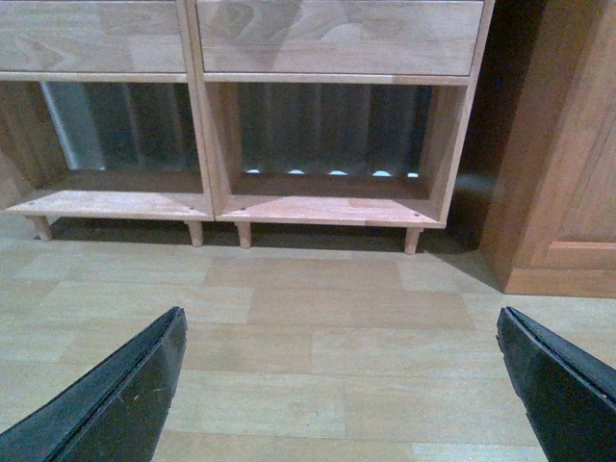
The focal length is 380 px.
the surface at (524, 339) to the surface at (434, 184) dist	994 mm.
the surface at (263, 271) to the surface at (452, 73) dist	629 mm.
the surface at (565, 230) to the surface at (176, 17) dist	943 mm.
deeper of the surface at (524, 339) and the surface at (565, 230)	The surface at (565, 230).
